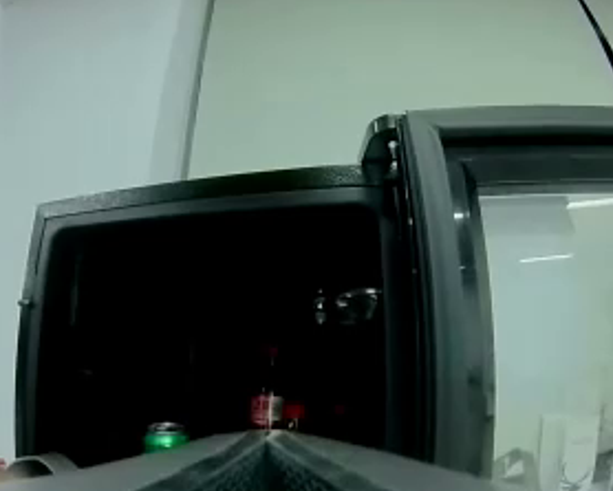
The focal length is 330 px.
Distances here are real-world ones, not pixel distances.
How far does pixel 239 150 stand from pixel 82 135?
0.50 m

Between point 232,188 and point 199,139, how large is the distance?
2.715ft

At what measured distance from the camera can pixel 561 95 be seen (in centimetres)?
101.7

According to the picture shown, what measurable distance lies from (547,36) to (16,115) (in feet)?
6.72

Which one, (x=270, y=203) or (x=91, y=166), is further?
(x=91, y=166)

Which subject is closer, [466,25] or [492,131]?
[492,131]

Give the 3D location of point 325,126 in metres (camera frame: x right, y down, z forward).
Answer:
(0.062, -0.370, 1.012)

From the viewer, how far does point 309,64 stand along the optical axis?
3.478ft

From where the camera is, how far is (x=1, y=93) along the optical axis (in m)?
0.98

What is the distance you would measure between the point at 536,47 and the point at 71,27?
178.6 cm

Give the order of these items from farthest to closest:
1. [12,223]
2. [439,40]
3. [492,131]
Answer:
[439,40], [12,223], [492,131]

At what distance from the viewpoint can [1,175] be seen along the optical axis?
0.89 metres

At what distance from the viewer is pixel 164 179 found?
910 mm

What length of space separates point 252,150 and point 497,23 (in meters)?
1.06

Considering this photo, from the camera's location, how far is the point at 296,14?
1.11 m

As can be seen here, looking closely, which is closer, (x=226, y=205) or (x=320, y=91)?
(x=226, y=205)

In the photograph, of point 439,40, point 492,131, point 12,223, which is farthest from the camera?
point 439,40

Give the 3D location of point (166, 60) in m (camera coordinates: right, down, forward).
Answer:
(-0.428, -0.593, 0.925)

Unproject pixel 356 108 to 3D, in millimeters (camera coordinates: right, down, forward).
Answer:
(161, -431, 1020)

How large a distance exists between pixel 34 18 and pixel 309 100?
1.34 m

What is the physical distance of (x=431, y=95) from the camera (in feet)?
3.36

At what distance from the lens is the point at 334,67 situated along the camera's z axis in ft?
3.46

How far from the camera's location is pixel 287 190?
0.29 metres
